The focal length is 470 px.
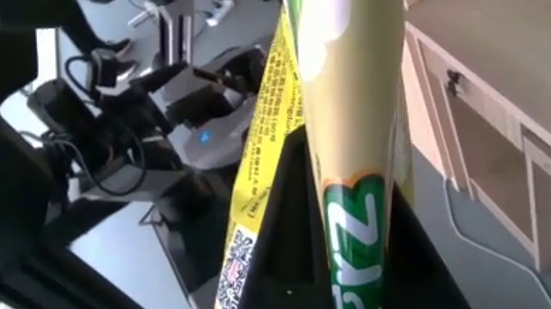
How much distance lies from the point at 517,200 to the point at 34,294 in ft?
3.805

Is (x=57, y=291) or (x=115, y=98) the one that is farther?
(x=115, y=98)

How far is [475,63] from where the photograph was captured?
0.777 metres

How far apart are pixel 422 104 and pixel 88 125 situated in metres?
0.790

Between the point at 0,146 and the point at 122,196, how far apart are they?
0.415 metres

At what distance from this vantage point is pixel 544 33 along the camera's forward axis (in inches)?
29.16

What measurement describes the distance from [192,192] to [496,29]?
1.932ft

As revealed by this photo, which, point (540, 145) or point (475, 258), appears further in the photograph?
point (475, 258)

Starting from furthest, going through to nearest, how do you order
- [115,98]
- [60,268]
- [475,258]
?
[475,258], [115,98], [60,268]

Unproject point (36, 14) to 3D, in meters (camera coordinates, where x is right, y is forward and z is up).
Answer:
(-0.094, 0.183, 0.055)

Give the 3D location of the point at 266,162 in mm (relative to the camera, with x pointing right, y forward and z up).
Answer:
(-2, 114, -2)

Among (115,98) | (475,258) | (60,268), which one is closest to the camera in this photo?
(60,268)

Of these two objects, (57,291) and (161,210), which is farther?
(161,210)

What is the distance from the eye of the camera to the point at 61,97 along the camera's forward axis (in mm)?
561

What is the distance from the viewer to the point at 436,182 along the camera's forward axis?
1.428 meters

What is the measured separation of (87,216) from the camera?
65.3 cm

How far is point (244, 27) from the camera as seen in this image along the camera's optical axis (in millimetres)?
2447

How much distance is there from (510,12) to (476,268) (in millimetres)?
723

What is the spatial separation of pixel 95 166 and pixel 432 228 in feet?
3.436

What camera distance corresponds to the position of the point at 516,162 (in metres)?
1.202

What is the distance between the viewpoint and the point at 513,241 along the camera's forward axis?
1.219 m

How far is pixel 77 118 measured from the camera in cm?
57.7

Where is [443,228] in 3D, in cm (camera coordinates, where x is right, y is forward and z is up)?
(49.5, 133.6, -21.9)
